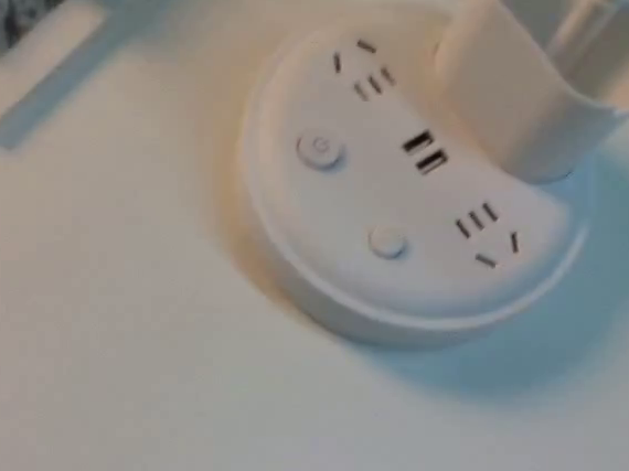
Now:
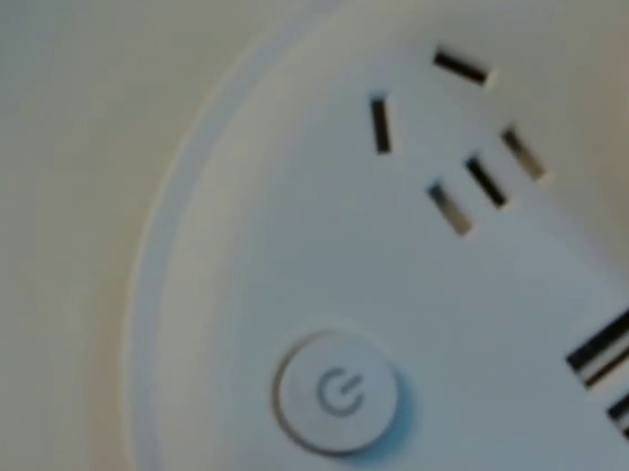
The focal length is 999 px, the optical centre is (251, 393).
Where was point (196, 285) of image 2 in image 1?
[272, 110]
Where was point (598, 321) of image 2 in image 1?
[413, 134]
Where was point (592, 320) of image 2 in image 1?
[411, 133]
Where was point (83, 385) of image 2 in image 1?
[216, 169]
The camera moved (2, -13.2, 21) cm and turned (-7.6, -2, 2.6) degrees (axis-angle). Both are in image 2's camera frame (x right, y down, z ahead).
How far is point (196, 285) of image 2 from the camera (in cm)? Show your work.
In image 1: (272, 110)
Lens distortion: small
Corrected for the turn = (272, 110) rotated by (7.6, 2, -2.6) degrees = (292, -42)
Disparity in y = -42 - 285 = -327 px
Pixels from centre = -42 - 393 = -435 px
Depth = (focal length × move down - pixels from centre × move ahead) / disparity = (999 × (-13.2) - (-435) × 21) / (-327) = (-13186.8 - (-9135)) / (-327) = -4051.8 / (-327) = 12.4 cm
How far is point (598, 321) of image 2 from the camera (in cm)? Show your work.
In image 1: (413, 134)
Lens distortion: small
Corrected for the turn = (413, 134) rotated by (7.6, 2, -2.6) degrees = (442, -24)
Disparity in y = -24 - 321 = -345 px
Pixels from centre = -24 - 393 = -417 px
Depth = (focal length × move down - pixels from centre × move ahead) / disparity = (999 × (-13.2) - (-417) × 21) / (-345) = (-13186.8 - (-8757)) / (-345) = -4429.8 / (-345) = 12.8 cm
